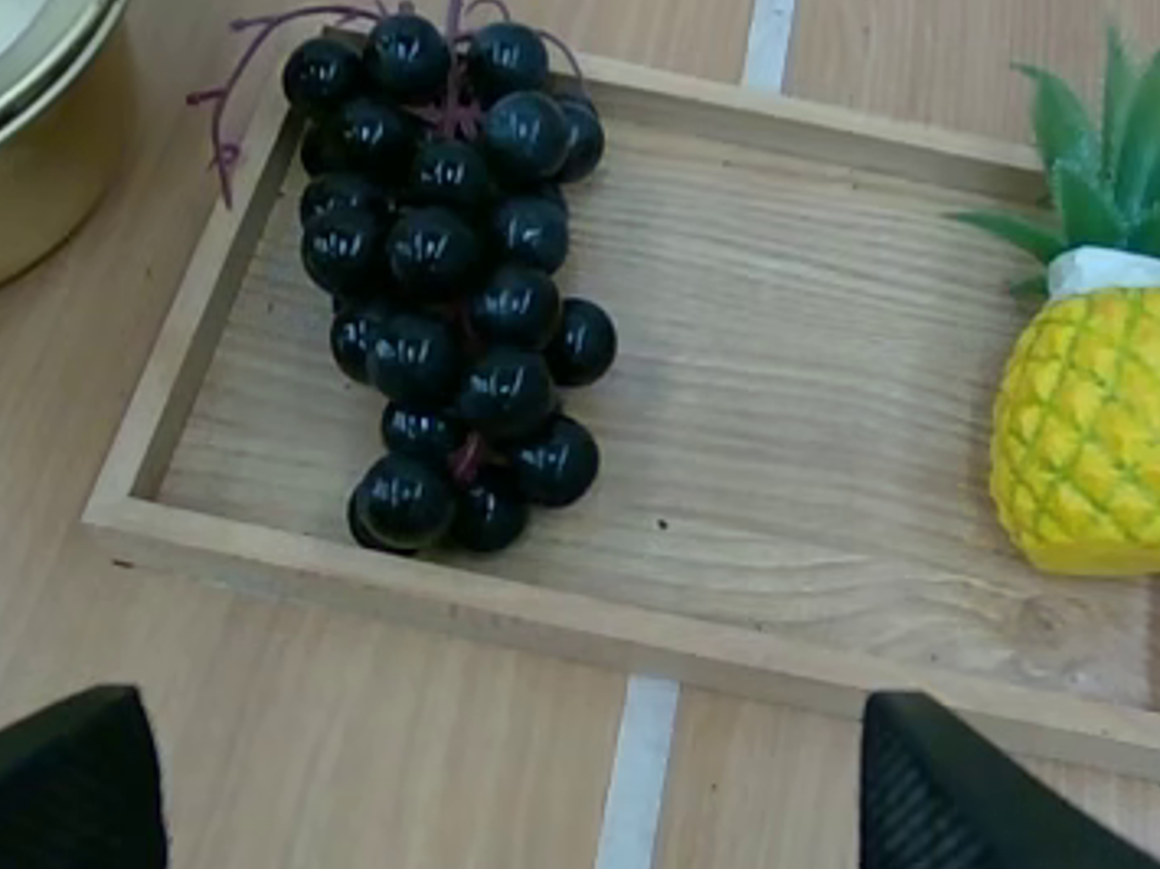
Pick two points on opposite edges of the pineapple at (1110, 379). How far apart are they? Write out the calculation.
Real size: about 12.1 cm
Edges: (1098, 572), (1131, 63)
Size in pixels = sqrt((1131 - 1098)^2 + (572 - 63)^2) = 510 px
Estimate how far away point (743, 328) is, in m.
0.333
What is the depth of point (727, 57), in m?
0.385
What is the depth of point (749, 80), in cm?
38.1
